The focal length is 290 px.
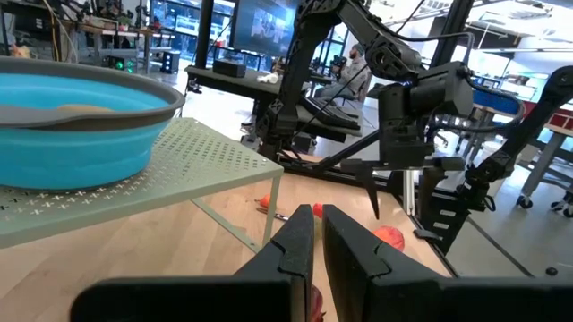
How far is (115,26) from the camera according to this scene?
4.093 meters

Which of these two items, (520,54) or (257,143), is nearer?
(257,143)

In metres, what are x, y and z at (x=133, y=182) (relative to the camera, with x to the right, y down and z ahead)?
(-0.149, 0.018, 0.278)

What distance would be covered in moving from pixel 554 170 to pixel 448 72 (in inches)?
177.01

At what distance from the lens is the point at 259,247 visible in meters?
0.462

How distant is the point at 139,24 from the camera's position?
4.407 metres

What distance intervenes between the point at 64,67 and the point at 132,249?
0.243 meters

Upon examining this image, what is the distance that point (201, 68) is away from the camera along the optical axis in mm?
1265

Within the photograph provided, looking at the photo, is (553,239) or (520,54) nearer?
(553,239)

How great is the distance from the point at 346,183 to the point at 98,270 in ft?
1.946

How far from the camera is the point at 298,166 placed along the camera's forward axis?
0.779 meters

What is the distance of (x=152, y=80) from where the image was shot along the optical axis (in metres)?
0.337

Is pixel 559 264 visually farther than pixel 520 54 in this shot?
No

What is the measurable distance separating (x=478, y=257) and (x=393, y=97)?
240.2 cm

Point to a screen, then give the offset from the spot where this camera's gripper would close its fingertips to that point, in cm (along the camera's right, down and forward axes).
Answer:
(269, 26), offset (-9.2, -61.9, 115.0)

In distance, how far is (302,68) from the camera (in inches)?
26.30

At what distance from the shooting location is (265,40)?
1261 mm

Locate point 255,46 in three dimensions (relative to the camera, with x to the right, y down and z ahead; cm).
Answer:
(-13.9, -49.0, 121.1)
